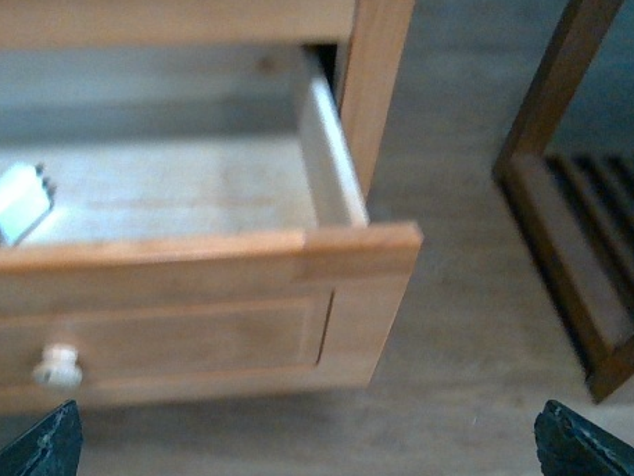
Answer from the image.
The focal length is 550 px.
How far to the left or right of where the gripper is pointing is the drawer at 156,324?
Left by 5.9 cm.
Check: the charger at 15,203 lies to the left of the end effector? Yes or no?
Yes.
Give the along-axis distance from the fingertip plane to the drawer at 156,324.
16.3 cm.
Could you estimate how far the charger at 15,203 is from the camera?
38.9 cm.
